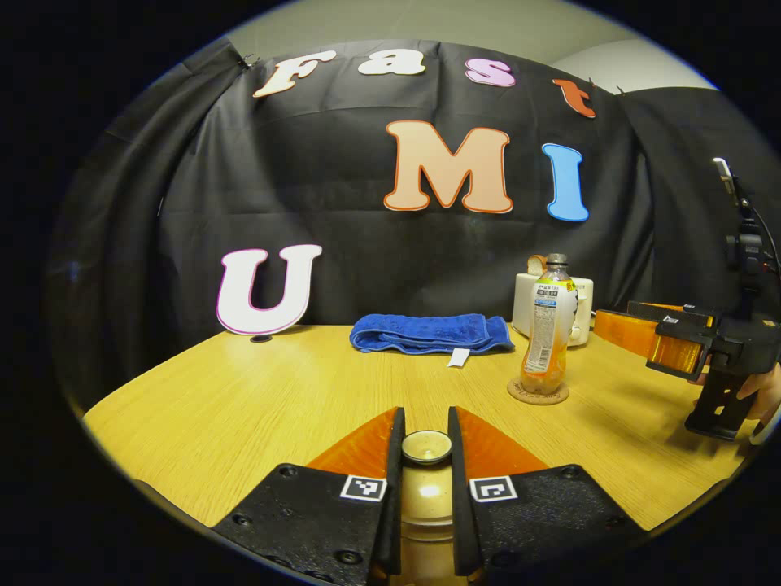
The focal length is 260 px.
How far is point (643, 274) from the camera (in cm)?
64.8
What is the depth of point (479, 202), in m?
0.639
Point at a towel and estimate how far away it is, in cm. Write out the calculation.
Location: (429, 333)
Edges: (351, 334), (508, 334)
Size in pixels = 508 - 351 = 157 px
True size ≈ 33.1 cm
Distance from the camera = focal length * true size / size in pixels = 260 * 33.1 / 157 = 54.8 cm
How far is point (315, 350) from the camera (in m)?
0.462
